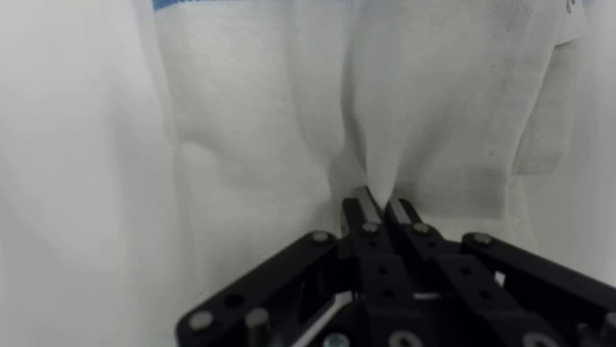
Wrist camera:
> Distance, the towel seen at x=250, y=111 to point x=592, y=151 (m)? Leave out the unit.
0.166
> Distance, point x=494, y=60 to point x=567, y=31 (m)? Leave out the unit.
0.036
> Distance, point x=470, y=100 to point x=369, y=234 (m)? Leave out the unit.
0.080
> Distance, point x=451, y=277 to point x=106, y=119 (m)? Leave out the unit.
0.173
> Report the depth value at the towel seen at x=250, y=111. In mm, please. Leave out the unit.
164
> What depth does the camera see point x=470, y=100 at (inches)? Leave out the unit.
6.2
